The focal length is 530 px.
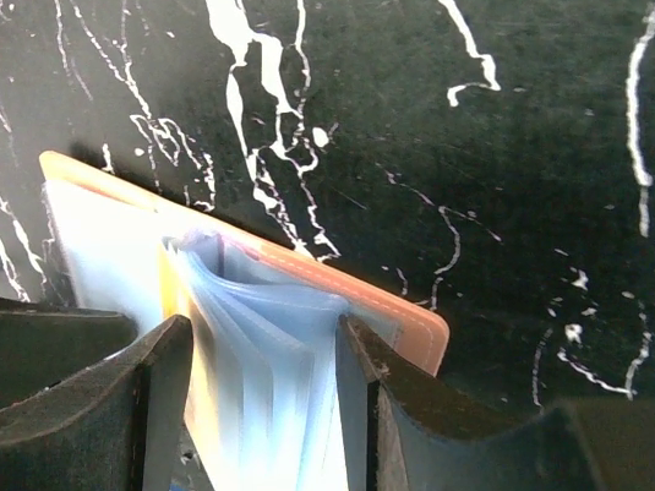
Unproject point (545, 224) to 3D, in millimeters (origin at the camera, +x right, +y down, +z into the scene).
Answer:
(44, -4, 112)

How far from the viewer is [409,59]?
0.111 metres

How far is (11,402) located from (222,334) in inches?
4.51

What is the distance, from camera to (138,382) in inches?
3.70

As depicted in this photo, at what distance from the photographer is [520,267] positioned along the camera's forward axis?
0.393 ft

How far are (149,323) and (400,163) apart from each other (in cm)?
12.7

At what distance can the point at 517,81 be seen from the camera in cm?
10.3

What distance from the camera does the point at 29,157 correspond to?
0.211m

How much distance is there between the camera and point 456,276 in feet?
0.425

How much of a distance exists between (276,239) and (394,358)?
0.203ft

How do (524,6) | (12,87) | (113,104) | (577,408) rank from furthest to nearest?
(12,87), (113,104), (524,6), (577,408)

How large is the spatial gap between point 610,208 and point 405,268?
48 mm

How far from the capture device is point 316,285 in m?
0.150

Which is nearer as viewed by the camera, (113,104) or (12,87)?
(113,104)

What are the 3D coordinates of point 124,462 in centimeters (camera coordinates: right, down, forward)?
(-3.3, 3.5, 8.1)

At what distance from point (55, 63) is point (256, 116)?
3.36 inches

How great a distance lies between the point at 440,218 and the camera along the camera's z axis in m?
0.125

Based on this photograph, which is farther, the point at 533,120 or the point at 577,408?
the point at 533,120

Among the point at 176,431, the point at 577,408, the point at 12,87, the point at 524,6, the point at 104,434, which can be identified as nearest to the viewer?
the point at 577,408

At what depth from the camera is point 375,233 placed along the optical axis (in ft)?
0.447

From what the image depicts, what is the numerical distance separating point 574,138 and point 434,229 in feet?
0.118

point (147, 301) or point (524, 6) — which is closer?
point (524, 6)

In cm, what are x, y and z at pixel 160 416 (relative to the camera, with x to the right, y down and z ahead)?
(-3.4, 3.5, 10.5)
